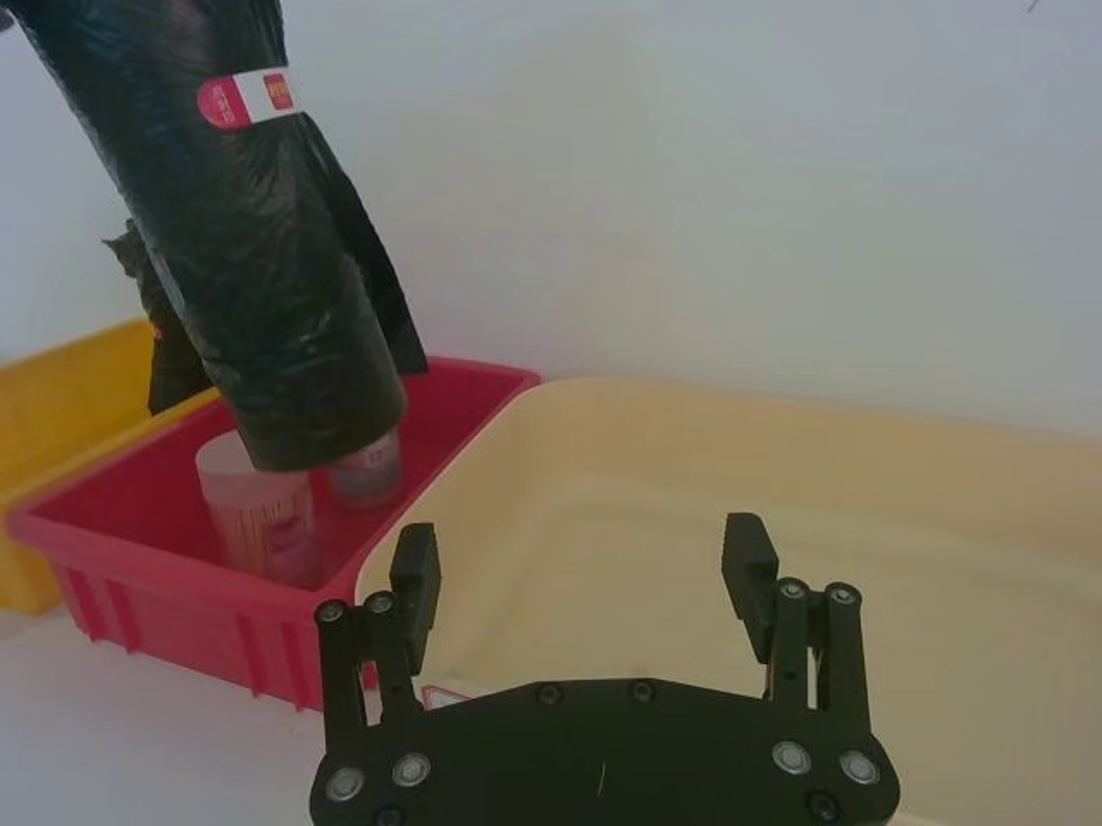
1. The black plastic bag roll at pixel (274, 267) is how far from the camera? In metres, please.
0.162 m
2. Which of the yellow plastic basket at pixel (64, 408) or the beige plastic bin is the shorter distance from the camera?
The beige plastic bin
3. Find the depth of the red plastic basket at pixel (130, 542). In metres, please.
0.288 m
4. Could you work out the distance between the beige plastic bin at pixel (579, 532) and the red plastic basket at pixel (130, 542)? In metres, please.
0.231 m
